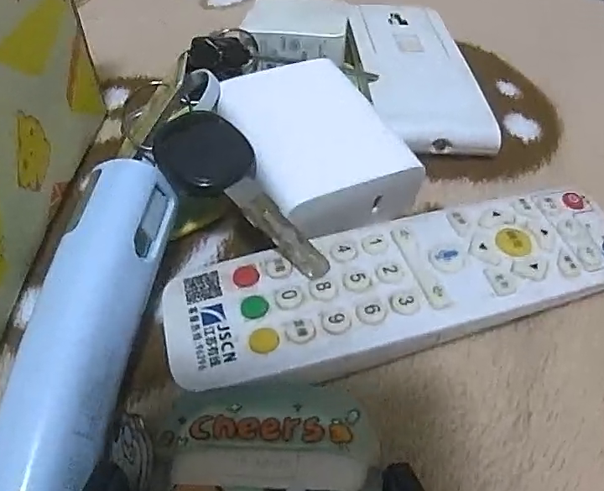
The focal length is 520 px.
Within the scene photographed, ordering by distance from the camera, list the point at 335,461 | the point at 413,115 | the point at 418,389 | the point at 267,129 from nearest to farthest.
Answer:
the point at 335,461 < the point at 418,389 < the point at 267,129 < the point at 413,115

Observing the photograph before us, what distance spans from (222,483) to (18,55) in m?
0.15

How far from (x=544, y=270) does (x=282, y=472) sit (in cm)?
10.4

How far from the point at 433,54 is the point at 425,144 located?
6.2cm

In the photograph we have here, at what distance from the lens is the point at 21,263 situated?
0.532ft

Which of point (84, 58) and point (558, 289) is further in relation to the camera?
point (84, 58)

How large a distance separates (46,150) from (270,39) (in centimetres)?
11.0

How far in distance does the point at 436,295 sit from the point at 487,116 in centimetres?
9.6

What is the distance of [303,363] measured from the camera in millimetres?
135

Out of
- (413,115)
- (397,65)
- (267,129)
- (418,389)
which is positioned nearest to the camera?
(418,389)

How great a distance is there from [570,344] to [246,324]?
105 mm

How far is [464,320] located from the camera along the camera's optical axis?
0.14 metres

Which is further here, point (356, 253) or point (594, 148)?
point (594, 148)

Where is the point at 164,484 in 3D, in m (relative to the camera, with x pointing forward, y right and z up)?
(0.107, -0.032, -0.055)

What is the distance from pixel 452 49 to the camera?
0.23 meters

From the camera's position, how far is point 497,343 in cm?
15.2

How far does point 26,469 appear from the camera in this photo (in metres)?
0.10

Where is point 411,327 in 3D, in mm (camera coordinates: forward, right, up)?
(142, 31, -22)

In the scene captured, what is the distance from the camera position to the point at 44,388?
0.369ft

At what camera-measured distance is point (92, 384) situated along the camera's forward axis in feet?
0.39

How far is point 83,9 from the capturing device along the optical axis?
351mm

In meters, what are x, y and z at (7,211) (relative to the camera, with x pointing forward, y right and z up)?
(0.153, -0.097, 0.015)

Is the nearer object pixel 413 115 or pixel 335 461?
pixel 335 461
